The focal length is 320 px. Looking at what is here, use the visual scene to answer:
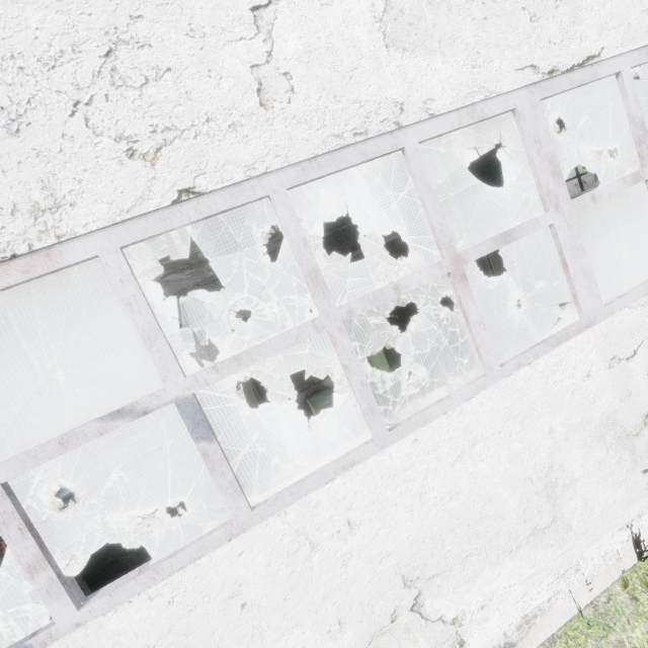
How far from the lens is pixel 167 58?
233 centimetres

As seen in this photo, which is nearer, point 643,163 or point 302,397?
point 643,163

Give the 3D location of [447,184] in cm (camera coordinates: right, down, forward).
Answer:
(885, -1002, 2331)

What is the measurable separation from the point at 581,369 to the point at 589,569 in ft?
7.10

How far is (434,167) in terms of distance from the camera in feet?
49.8

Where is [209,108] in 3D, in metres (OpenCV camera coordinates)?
(-0.85, -1.60, 2.40)

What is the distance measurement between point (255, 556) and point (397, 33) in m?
4.48

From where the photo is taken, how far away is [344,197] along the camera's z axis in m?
13.4

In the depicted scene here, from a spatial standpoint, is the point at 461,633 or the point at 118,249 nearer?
the point at 118,249

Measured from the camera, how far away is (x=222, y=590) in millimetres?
2508

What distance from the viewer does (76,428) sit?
2268 millimetres

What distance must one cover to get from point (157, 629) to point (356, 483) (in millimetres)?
1798

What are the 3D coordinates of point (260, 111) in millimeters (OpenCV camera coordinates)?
(-488, -1634, 2496)

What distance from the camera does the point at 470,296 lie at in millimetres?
3051

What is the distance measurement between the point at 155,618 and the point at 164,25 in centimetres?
431

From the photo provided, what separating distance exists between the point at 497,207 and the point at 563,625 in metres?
26.1

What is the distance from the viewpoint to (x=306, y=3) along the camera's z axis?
256cm

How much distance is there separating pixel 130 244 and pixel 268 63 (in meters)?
1.75

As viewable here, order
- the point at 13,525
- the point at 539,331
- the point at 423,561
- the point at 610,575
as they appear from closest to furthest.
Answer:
the point at 13,525
the point at 423,561
the point at 610,575
the point at 539,331

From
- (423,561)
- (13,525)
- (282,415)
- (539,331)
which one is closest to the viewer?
(13,525)

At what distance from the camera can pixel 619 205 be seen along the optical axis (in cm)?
1479

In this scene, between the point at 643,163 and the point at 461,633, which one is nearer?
the point at 461,633

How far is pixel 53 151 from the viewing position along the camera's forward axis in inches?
85.3
